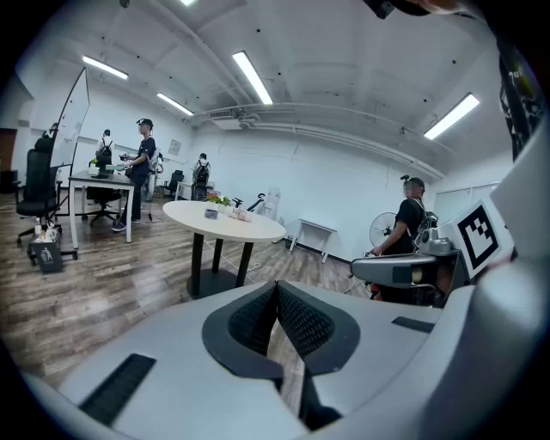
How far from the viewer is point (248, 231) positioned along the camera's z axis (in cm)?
79.5

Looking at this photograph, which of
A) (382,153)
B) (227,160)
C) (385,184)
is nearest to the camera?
(382,153)

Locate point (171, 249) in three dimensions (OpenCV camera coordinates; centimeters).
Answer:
(-147.1, 41.0, 153.7)

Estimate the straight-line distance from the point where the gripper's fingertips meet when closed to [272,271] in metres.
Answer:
1.879

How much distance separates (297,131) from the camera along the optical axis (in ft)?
9.719

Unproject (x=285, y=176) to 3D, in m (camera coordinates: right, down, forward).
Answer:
(0.285, -1.235, 3.525)

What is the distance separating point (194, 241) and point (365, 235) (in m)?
3.537

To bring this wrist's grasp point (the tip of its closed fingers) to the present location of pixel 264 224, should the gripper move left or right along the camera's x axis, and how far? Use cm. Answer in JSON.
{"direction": "left", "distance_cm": 10.5}

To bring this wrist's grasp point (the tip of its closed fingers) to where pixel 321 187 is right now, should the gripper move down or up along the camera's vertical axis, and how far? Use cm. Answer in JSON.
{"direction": "up", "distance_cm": 91.3}

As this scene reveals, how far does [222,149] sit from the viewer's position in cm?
424.8

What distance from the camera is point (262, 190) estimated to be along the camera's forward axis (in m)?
3.746

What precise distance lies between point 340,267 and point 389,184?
249.9cm

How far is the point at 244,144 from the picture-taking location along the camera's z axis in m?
3.946

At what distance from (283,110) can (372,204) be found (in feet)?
11.334

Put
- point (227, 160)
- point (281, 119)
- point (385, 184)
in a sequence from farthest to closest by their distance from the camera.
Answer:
1. point (227, 160)
2. point (281, 119)
3. point (385, 184)

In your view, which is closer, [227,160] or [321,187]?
[321,187]

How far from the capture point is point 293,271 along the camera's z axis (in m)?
2.038

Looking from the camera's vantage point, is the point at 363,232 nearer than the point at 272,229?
No

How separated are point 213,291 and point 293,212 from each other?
2749 mm

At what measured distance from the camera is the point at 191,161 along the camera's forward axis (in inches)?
187.97

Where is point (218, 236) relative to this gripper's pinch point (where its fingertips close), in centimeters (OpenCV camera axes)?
(-29.5, 2.8, 51.5)

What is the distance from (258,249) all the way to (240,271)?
1.326 meters

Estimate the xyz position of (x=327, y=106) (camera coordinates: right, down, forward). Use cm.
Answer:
(106.0, -232.7, 203.1)

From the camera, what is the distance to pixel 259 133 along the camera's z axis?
3.776 m

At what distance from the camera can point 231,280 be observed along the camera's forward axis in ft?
4.512

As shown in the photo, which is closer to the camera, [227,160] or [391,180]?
[391,180]

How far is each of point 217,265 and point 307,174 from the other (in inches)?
119.68
